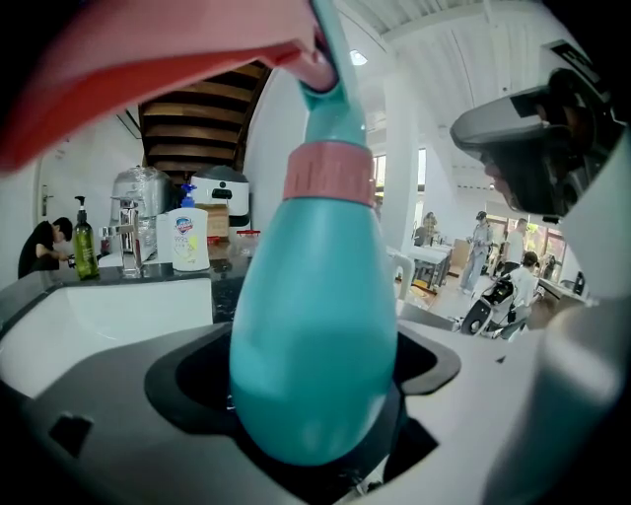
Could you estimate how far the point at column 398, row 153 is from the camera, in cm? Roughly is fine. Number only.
104
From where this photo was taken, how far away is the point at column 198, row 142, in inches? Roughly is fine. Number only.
53
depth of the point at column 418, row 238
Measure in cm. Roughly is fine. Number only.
275
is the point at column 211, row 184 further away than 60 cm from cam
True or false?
true
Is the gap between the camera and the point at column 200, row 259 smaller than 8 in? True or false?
false
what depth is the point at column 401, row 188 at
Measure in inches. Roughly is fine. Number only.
42
